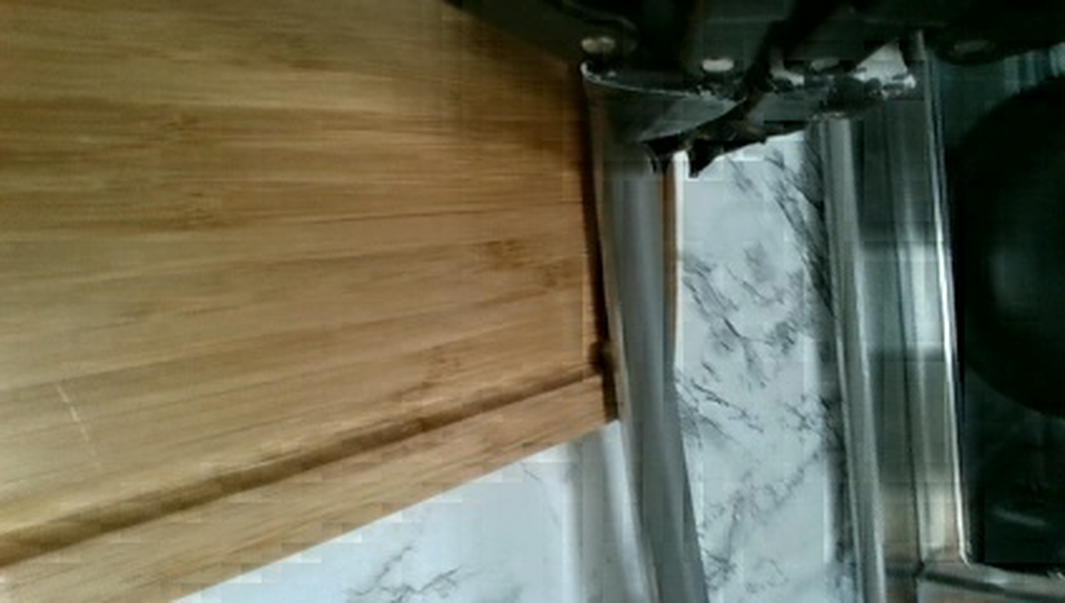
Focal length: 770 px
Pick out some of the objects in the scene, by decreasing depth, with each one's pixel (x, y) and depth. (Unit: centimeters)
- black pan: [1008, 174]; 34.3 cm
- wooden cutting board: [280, 277]; 15.1 cm

